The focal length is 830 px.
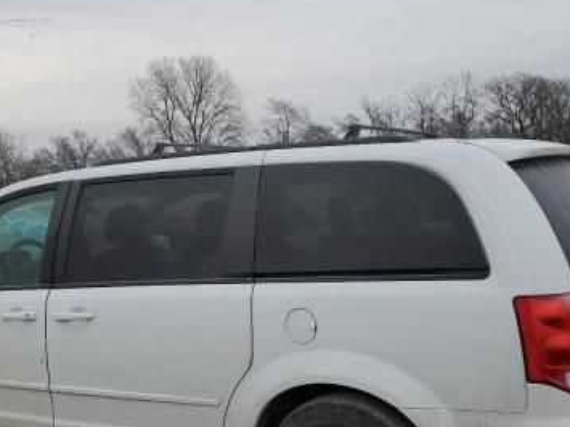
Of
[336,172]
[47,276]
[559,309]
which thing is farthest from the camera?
[47,276]

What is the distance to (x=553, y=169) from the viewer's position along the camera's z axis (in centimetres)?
364

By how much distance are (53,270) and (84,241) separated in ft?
0.75

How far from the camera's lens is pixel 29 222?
4428 mm

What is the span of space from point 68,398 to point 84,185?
1.10 m

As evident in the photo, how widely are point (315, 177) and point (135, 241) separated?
3.20 ft

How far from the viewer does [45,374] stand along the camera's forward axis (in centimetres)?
409

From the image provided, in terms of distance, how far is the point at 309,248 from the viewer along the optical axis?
3482 mm

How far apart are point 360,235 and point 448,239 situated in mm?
372

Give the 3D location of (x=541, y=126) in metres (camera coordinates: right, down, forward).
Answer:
(24.78, -8.39, 81.57)

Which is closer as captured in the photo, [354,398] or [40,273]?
[354,398]

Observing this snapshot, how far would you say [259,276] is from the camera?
3545mm

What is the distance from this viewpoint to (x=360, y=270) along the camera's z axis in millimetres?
3338

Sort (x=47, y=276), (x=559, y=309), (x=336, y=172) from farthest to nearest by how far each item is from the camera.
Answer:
(x=47, y=276), (x=336, y=172), (x=559, y=309)

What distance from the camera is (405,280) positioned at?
322 centimetres

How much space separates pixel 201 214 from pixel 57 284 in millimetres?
901

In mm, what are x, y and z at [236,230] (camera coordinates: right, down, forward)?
(-215, 76, 3680)

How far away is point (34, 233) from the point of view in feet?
14.4

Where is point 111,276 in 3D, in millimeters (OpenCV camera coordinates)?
(-841, 307, 3971)

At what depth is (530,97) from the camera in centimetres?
8169

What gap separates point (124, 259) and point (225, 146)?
75 cm

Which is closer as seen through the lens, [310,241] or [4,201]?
[310,241]

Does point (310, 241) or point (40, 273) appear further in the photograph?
point (40, 273)
